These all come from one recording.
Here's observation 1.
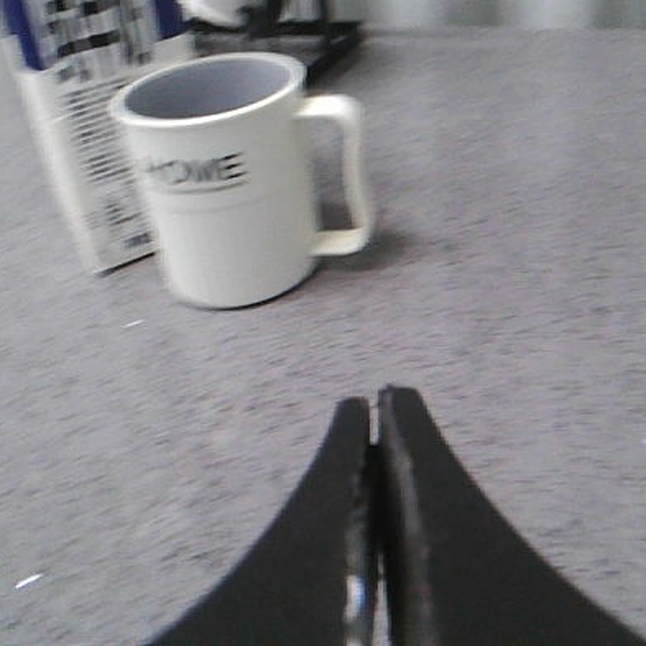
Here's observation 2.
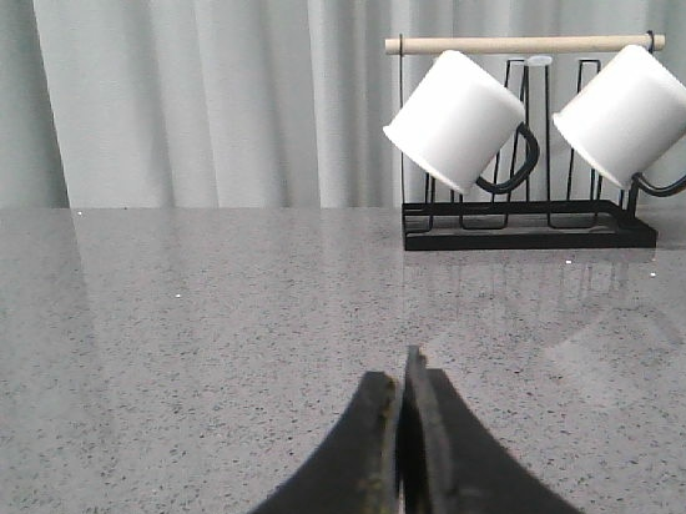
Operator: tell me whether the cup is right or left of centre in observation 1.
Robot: Left.
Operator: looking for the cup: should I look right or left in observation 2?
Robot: Right.
